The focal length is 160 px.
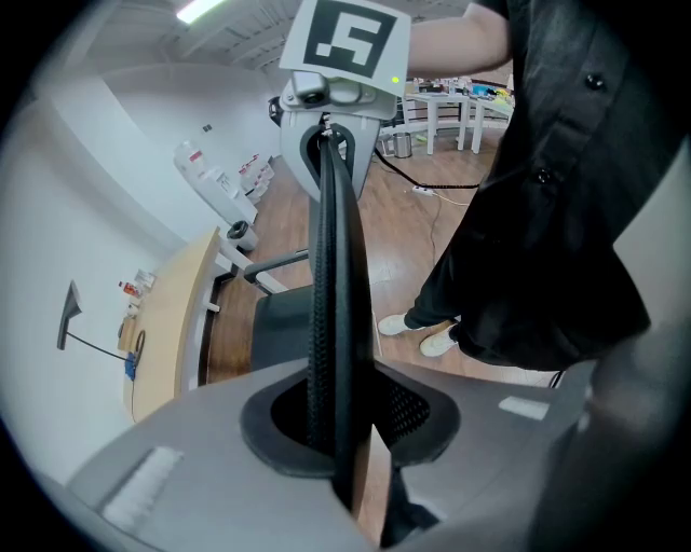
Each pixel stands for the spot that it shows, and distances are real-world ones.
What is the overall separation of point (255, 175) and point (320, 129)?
3.072 metres

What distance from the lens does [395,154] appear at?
1.884 metres

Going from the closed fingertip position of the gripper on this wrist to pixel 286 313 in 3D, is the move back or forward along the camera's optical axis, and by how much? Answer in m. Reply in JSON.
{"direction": "forward", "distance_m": 0.608}

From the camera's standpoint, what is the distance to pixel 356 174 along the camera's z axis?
0.494 feet

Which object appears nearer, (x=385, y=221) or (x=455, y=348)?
(x=455, y=348)

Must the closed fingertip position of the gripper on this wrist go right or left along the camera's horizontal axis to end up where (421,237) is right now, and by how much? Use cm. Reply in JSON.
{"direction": "right", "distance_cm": 60.5}

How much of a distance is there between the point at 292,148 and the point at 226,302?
6.188 ft

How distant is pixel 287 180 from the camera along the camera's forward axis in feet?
7.951

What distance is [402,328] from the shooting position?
91.0 cm

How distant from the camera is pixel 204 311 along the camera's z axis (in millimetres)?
1374

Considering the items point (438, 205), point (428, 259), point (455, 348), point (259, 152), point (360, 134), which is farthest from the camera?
point (259, 152)

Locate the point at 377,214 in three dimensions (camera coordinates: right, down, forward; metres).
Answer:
(0.305, -0.566, 1.446)

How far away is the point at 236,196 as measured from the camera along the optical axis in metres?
1.759

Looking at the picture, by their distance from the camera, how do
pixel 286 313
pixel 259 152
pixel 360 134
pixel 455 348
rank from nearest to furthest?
1. pixel 360 134
2. pixel 286 313
3. pixel 455 348
4. pixel 259 152

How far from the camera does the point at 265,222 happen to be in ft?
6.481

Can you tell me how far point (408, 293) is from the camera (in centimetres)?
104.0

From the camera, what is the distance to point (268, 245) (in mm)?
1720

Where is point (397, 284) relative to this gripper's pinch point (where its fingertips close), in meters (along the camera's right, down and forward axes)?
(0.361, 0.016, 0.982)

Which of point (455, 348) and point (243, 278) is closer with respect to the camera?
point (455, 348)

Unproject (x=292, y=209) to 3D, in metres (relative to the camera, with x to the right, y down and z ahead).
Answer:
(-0.669, -0.822, 1.921)

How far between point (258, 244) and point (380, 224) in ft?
4.645

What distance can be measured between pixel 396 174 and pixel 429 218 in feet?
2.706

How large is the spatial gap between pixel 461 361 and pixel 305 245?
155.7cm

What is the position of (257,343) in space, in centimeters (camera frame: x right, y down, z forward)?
(-42.2, 33.7, 69.3)

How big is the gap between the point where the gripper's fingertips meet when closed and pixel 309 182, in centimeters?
16.3

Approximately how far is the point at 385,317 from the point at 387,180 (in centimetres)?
151.9

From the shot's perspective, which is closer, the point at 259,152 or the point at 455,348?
the point at 455,348
